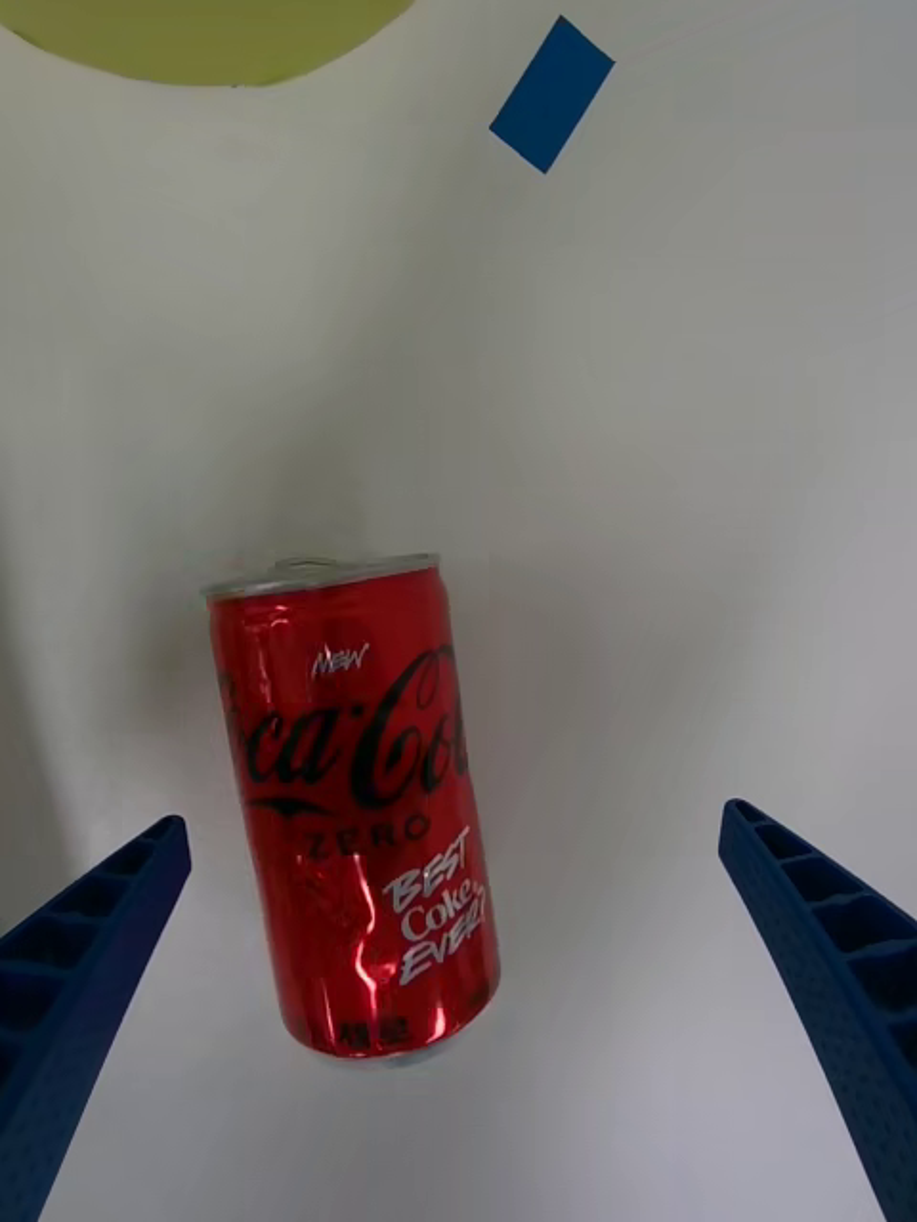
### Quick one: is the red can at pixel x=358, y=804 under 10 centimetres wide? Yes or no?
yes

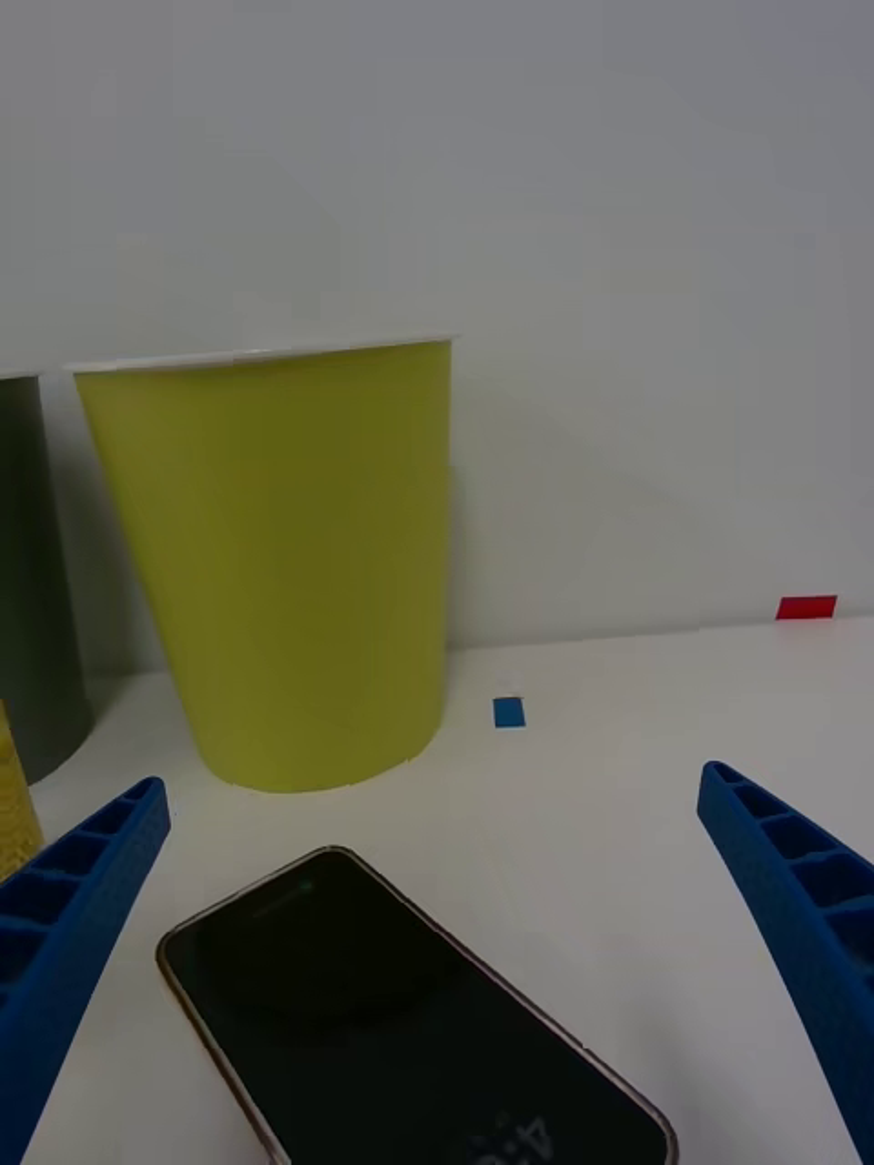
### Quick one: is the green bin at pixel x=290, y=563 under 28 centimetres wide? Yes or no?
yes

